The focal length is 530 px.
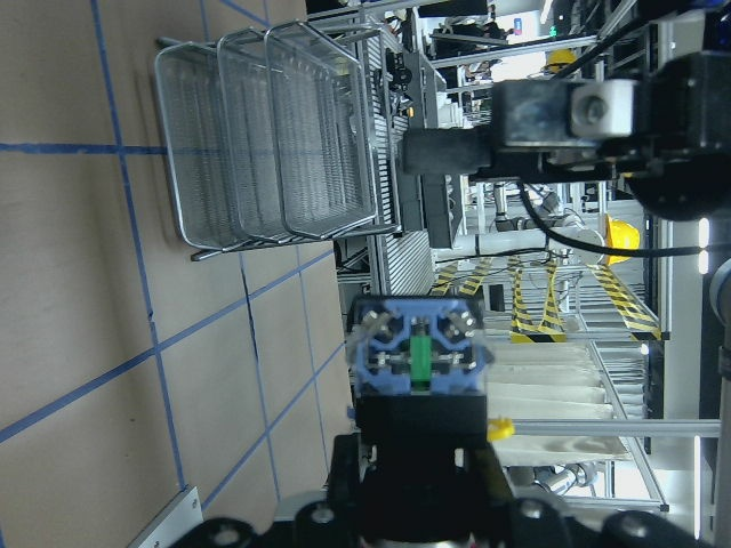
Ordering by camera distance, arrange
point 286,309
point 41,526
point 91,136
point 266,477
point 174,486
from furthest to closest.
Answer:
point 286,309, point 266,477, point 174,486, point 91,136, point 41,526

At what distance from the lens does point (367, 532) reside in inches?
4.91

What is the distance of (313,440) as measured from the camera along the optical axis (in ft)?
3.730

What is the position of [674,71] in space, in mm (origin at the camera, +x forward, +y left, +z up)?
(139, -81, 54)

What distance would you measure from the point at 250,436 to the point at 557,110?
82.6 cm

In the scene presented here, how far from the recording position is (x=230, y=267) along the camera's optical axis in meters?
0.833

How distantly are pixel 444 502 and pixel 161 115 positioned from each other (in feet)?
2.161

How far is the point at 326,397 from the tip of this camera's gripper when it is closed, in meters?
1.087

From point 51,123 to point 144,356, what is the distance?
273mm

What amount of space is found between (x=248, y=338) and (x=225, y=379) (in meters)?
0.093

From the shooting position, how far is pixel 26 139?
48.5 centimetres

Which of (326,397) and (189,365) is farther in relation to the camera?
(326,397)

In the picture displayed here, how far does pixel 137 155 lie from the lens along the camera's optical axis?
0.632 m

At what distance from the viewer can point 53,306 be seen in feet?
1.657

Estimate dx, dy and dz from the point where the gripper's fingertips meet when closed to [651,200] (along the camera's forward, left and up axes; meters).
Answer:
(0.054, -0.102, 0.088)

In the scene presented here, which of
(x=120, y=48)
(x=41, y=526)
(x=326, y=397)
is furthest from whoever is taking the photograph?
(x=326, y=397)

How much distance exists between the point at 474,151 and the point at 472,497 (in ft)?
0.475

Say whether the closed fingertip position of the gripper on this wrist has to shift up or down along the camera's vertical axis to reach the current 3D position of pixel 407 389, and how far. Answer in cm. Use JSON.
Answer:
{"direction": "up", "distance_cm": 2.7}

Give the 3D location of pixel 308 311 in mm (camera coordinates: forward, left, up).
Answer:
(1143, 129, -75)

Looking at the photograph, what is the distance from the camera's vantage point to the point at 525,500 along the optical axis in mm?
115

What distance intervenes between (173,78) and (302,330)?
570 mm

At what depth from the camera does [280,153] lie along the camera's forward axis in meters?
0.647

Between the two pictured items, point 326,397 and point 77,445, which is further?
point 326,397

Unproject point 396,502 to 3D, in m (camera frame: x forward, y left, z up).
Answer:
(0.129, -0.007, -0.055)

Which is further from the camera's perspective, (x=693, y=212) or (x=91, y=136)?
(x=91, y=136)

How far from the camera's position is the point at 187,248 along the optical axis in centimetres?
72.5

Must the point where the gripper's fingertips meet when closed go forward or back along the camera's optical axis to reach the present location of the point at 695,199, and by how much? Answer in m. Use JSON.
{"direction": "forward", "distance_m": 0.045}
